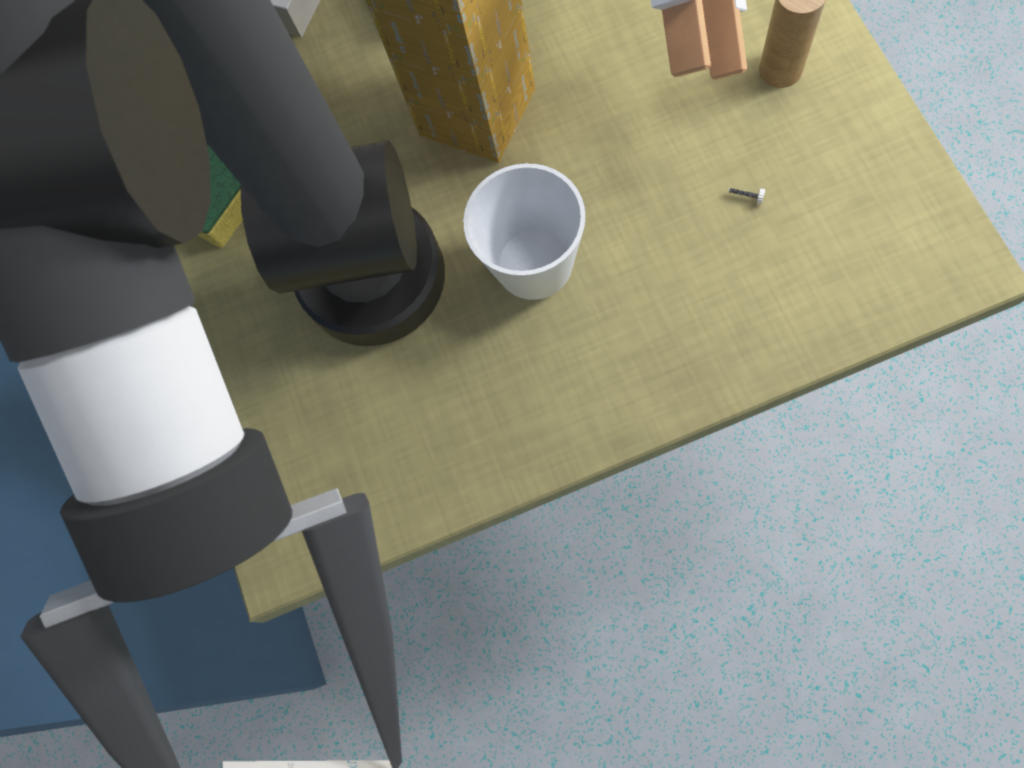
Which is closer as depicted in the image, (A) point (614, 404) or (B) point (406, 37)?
(B) point (406, 37)

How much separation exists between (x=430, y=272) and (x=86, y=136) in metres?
0.400

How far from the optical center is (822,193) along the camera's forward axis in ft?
2.244

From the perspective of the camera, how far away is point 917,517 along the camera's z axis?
48.59 inches

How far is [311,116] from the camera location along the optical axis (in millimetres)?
471

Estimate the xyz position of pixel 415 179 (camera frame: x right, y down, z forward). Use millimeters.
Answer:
(-78, -165, 728)

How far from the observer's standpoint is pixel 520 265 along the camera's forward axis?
0.692 m

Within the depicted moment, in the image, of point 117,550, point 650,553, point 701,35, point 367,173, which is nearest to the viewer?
point 117,550

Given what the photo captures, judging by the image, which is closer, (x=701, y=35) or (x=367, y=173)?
(x=701, y=35)

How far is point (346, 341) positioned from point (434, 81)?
20.1 centimetres

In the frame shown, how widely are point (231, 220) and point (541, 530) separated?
714 millimetres

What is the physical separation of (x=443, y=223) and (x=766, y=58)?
280 millimetres

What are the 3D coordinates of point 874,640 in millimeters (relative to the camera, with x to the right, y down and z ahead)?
(482, 341, 1198)

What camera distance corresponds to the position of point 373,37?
77.1 cm

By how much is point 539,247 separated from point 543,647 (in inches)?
28.48

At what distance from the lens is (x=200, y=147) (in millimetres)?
347

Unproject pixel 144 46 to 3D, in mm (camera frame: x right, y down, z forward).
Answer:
(-127, -116, 310)

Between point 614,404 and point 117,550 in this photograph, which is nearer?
point 117,550

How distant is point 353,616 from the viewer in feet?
1.225

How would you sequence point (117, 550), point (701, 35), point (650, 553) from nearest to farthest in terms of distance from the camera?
point (117, 550) → point (701, 35) → point (650, 553)

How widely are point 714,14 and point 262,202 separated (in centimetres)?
30.7

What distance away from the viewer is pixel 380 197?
560 mm

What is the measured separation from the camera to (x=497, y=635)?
1.256m
